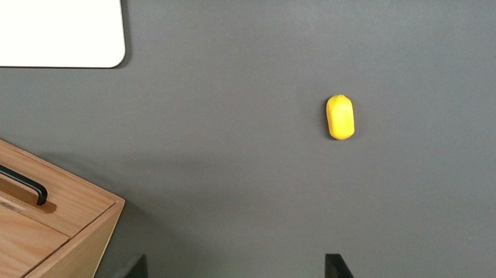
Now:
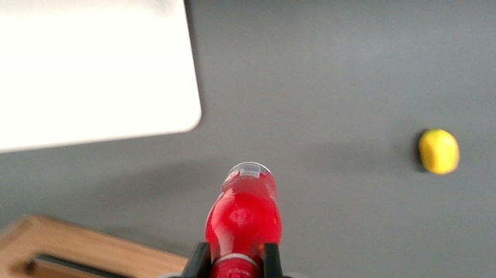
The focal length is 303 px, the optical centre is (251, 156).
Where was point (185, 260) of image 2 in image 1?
[106, 191]
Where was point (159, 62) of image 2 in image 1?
[93, 3]
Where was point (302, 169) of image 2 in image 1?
[214, 119]
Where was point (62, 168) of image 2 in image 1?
[7, 89]
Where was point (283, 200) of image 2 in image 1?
[196, 147]
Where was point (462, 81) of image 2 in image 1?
[369, 53]
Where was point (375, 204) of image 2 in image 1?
[283, 164]
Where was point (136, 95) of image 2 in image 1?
[72, 31]
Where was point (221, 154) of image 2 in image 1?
[143, 94]
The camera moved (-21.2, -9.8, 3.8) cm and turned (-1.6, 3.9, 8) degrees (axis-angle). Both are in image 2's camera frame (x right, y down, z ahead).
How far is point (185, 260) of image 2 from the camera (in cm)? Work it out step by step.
Match in image 1: (106, 191)
Lens distortion: small
Corrected for the turn = (106, 191) rotated by (1.6, -3.9, -8) degrees = (86, 205)
Parallax in x = 86 - 185 = -99 px
Pixels from centre = 86 - 251 = -165 px
Depth = (focal length · move right - pixels from centre · move ahead) / parallax = (303 · (-21.2) - (-165) · 3.8) / (-99) = (-6423.6 - (-627)) / (-99) = -5796.6 / (-99) = 58.6 cm
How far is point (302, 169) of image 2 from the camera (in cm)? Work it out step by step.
Match in image 1: (214, 119)
Lens distortion: small
Corrected for the turn = (214, 119) rotated by (1.6, -3.9, -8) degrees = (187, 117)
Parallax in x = 187 - 302 = -115 px
Pixels from centre = 187 - 251 = -64 px
Depth = (focal length · move right - pixels from centre · move ahead) / parallax = (303 · (-21.2) - (-64) · 3.8) / (-115) = (-6423.6 - (-243.2)) / (-115) = -6180.4 / (-115) = 53.7 cm
